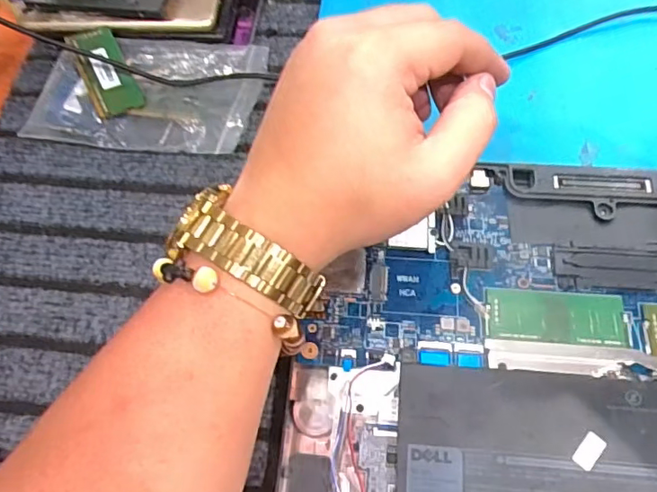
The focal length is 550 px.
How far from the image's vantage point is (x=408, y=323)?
28.8 centimetres

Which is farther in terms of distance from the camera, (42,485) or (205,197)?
(205,197)

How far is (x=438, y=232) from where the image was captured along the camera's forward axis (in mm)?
307

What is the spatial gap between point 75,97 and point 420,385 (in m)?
0.292

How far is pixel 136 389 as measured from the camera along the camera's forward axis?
210 millimetres

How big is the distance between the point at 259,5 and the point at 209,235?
0.865 feet

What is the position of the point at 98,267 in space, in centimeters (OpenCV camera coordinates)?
(-13.8, 1.3, 33.1)

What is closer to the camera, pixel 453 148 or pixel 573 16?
pixel 453 148

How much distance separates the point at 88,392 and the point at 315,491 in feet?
0.378

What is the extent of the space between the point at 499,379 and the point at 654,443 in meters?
0.073

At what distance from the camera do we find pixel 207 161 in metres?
0.363

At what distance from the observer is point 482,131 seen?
0.772 ft

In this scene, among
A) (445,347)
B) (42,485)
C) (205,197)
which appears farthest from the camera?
(445,347)

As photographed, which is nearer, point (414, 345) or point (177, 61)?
point (414, 345)

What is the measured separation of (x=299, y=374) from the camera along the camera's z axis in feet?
0.926

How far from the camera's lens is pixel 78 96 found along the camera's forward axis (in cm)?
37.1

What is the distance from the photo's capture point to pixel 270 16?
418 millimetres

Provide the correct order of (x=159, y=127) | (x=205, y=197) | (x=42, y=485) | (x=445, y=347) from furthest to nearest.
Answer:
(x=159, y=127) → (x=445, y=347) → (x=205, y=197) → (x=42, y=485)

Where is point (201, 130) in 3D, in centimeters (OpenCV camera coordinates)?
(-8.3, -7.5, 35.8)

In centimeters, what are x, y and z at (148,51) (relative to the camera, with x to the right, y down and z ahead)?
(-12.6, -13.7, 38.5)

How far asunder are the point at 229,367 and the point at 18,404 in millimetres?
159

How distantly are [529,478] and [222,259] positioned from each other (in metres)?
0.169

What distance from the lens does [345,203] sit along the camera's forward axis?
0.223m
